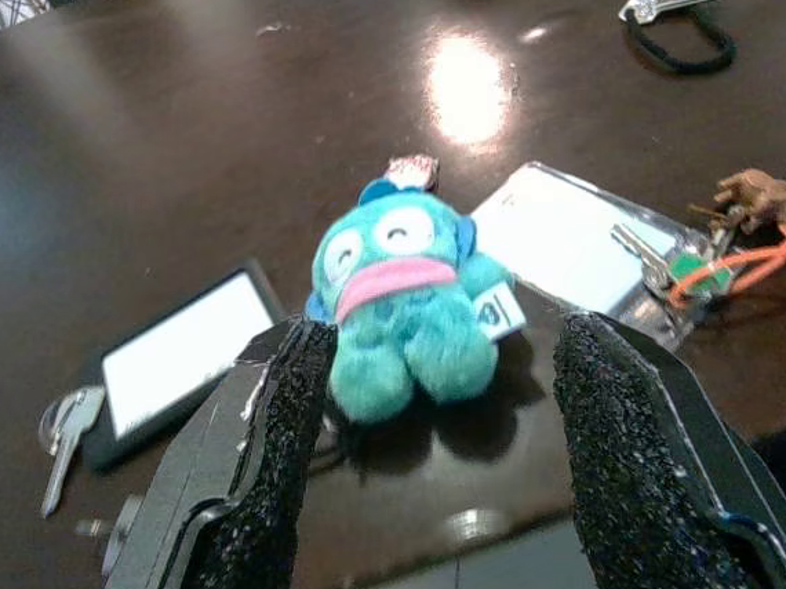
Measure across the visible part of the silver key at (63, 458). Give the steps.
Physical size ≈ 5.3 cm
Endpoints: (42, 515), (91, 388)
Apparent size = √((91 - 42)² + (515 - 388)²) = 136 px
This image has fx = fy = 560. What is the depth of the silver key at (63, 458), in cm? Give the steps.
Distance = focal length × physical size / apparent size = 560 × 5.3 / 136 = 21.8 cm
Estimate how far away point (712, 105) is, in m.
0.28
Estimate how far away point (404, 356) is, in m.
0.19
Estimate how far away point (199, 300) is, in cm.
27.3
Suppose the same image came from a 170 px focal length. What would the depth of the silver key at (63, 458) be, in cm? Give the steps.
Distance = focal length × physical size / apparent size = 170 × 5.3 / 136 = 6.6 cm
